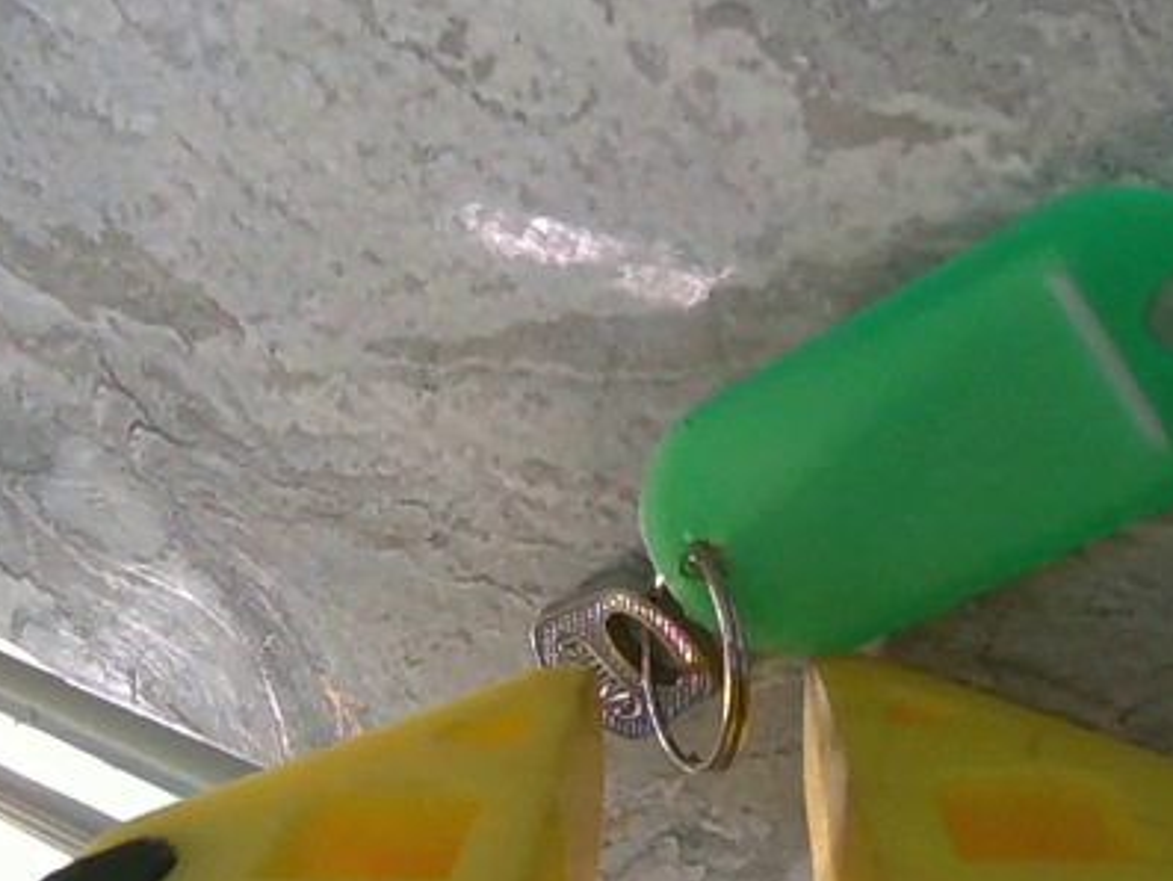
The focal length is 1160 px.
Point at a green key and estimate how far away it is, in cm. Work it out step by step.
Location: (970, 421)
Opposite edges: (897, 291), (1051, 561)
Size in pixels = sqrt((1051 - 897)^2 + (561 - 291)^2) = 311 px
Real size: about 2.1 cm
Depth = focal length * real size / size in pixels = 1160 * 2.1 / 311 = 7.8 cm
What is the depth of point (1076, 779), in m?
0.071
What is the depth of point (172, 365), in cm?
11.0
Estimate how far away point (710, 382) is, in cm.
9.0
